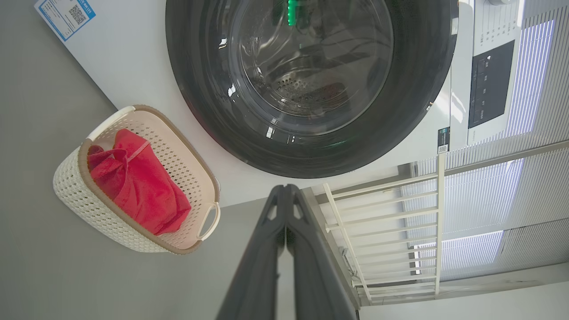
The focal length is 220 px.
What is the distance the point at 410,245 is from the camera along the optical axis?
2.158 meters

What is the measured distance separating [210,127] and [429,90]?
0.428 metres

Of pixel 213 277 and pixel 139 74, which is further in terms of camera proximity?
pixel 213 277

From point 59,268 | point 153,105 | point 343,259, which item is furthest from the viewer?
point 343,259

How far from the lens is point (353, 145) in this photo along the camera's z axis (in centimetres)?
47.0

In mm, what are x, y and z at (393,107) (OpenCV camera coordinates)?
(206, -125, 413)

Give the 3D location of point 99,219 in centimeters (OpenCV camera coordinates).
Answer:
(-32.9, 8.3, 36.8)

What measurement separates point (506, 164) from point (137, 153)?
2197 mm

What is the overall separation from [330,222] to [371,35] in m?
1.909

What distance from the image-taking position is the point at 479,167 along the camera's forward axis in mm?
1563

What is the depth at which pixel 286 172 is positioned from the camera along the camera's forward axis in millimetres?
516

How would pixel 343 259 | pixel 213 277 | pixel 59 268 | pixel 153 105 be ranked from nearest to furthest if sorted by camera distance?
pixel 59 268 < pixel 153 105 < pixel 213 277 < pixel 343 259

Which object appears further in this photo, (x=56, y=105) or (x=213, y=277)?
(x=213, y=277)

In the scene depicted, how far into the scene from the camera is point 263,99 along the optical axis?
0.484m

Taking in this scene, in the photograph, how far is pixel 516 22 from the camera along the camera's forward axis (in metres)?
0.344

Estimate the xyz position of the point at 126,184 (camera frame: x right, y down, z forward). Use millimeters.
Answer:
(-269, 21, 355)

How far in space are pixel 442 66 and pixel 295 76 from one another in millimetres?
265

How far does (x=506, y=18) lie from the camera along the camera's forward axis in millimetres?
342

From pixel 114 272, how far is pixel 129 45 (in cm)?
46.1

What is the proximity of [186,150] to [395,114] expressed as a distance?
1.578 ft

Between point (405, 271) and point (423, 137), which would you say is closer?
point (423, 137)

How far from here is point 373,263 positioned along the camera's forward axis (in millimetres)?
2397

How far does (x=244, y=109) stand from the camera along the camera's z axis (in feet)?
1.543
